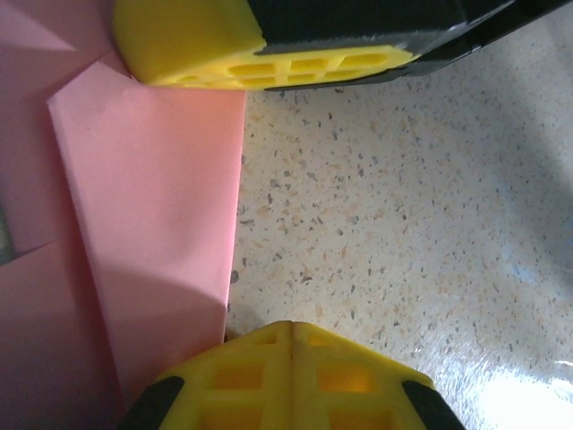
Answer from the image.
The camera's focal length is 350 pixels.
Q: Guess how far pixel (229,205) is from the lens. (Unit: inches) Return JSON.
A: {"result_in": 3.7}
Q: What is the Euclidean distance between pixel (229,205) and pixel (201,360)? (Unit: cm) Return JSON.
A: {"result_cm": 4.0}
